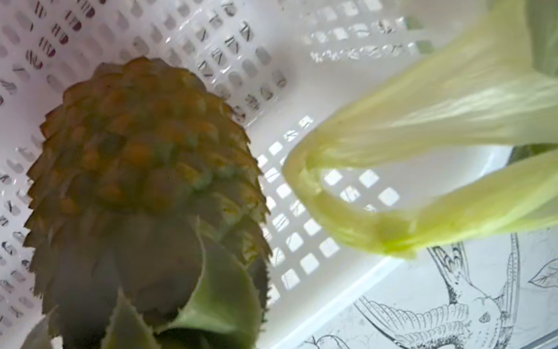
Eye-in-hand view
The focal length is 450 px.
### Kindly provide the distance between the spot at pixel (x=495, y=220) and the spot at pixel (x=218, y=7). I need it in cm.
16.8 cm

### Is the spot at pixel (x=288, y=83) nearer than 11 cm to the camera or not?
no

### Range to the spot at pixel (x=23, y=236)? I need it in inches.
9.4 in

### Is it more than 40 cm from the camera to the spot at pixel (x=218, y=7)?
no

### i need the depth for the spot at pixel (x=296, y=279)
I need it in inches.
8.0 in

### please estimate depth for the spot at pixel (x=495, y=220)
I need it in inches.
5.0 in

